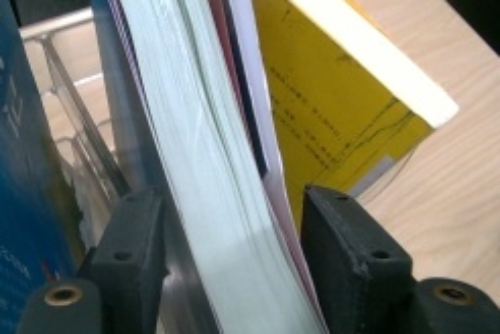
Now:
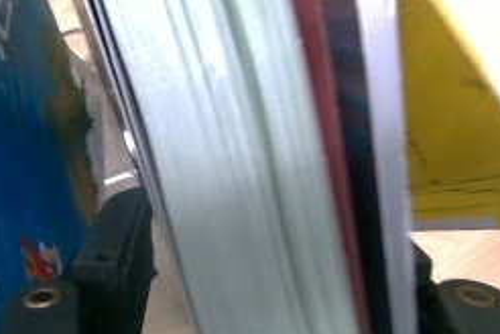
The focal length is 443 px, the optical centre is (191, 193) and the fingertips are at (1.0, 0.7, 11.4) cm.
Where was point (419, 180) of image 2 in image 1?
[338, 149]
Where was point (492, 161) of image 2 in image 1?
[370, 108]
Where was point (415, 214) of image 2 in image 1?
[346, 183]
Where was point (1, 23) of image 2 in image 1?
[15, 110]
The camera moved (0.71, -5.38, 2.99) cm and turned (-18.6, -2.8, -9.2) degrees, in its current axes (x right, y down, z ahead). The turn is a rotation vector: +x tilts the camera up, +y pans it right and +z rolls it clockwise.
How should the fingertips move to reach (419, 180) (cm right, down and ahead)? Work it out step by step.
Match in image 1: (338, 149)
Lens distortion: small
Without the rotation = (338, 149) rotated by (18.6, 2.8, 9.2) degrees = (394, 21)
Shift in y = 21 - 180 = -159 px
Pixels from centre = 21 - 193 = -172 px
Depth = (focal length * move down - pixels from centre * move ahead) / shift = (443 * (-5.38) - (-172) * 2.99) / (-159) = (-2383.34 - (-514.28)) / (-159) = -1869.06 / (-159) = 11.8 cm
Right of the camera = (x - centre x) * depth / focal length = (419 - 191) * 11.8 / 443 = 6.1 cm
Down from the camera = (y - centre y) * depth / focal length = (180 - 193) * 11.8 / 443 = -0.3 cm
Offset = (right, down, depth) - fingertips = (6.1, -0.3, 11.8) - (1.0, 0.7, 11.4) = (5.1, -1.0, 0.4) cm
Is that point where the fingertips would close? no
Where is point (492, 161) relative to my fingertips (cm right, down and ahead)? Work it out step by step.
Match in image 1: (370, 108)
Lens distortion: small
Without the rotation = (370, 108) rotated by (18.6, 2.8, 9.2) degrees = (444, -23)
Shift in y = -23 - 161 = -184 px
Pixels from centre = -23 - 193 = -216 px
Depth = (focal length * move down - pixels from centre * move ahead) / shift = (443 * (-5.38) - (-216) * 2.99) / (-184) = (-2383.34 - (-645.84)) / (-184) = -1737.5 / (-184) = 9.4 cm
Right of the camera = (x - centre x) * depth / focal length = (492 - 191) * 9.4 / 443 = 6.4 cm
Down from the camera = (y - centre y) * depth / focal length = (161 - 193) * 9.4 / 443 = -0.7 cm
Offset = (right, down, depth) - fingertips = (6.4, -0.7, 9.4) - (1.0, 0.7, 11.4) = (5.4, -1.4, -2.0) cm
Is that point where the fingertips would close? no
